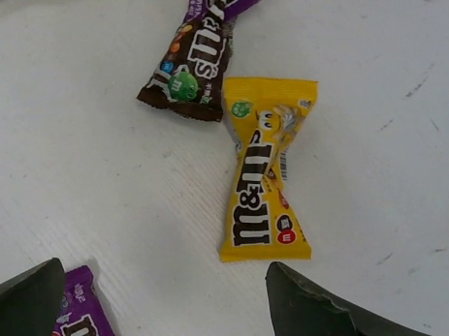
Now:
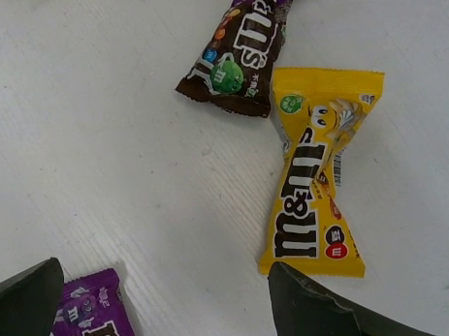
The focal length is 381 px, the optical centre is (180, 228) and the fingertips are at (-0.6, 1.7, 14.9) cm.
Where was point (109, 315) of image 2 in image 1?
[85, 309]
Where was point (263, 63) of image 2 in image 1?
[214, 73]
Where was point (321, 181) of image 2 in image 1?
[270, 176]
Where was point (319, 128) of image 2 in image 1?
[266, 130]
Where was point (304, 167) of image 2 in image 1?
[254, 164]
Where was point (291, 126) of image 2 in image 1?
[242, 129]
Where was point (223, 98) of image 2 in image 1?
[180, 105]
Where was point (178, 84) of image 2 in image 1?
[139, 93]
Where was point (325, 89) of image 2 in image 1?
[269, 96]
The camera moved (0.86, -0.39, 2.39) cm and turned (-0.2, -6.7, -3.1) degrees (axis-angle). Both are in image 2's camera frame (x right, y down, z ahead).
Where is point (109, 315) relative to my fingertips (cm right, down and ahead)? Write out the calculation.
Same point in image 1: (85, 309)
Lens distortion: small
With the camera's turn undone = (85, 309) rotated by (0.2, 6.7, 3.1) degrees = (127, 302)
Disparity in x = 127 - 109 = 18 px
Pixels from centre = 127 - 180 = -53 px
Depth = (focal length * move right - pixels from centre * move ahead) / disparity = (381 * 0.86 - (-53) * 2.39) / 18 = (327.66 - (-126.67)) / 18 = 454.33 / 18 = 25.2 cm
Right of the camera = (x - centre x) * depth / focal length = (109 - 180) * 25.2 / 381 = -4.7 cm
Down from the camera = (y - centre y) * depth / focal length = (315 - 228) * 25.2 / 381 = 5.8 cm
From the fingertips = (right, down, depth) - fingertips = (-4.7, 5.8, 25.2) - (-0.6, 1.7, 14.9) = (-4.1, 4.1, 10.3) cm
Between the fingers? no
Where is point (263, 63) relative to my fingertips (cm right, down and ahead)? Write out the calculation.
Same point in image 1: (214, 73)
Lens distortion: small
With the camera's turn undone = (214, 73) rotated by (0.2, 6.7, 3.1) degrees = (268, 72)
Disparity in y = 72 - 63 = 9 px, too small to triangulate
Depth by eye ~ 23.1 cm
Right of the camera = (x - centre x) * depth / focal length = (263 - 180) * 23.1 / 381 = 5.0 cm
Down from the camera = (y - centre y) * depth / focal length = (63 - 228) * 23.1 / 381 = -10.0 cm
From the fingertips = (right, down, depth) - fingertips = (5.0, -10.0, 23.1) - (-0.6, 1.7, 14.9) = (5.6, -11.7, 8.2) cm
Between the fingers? no
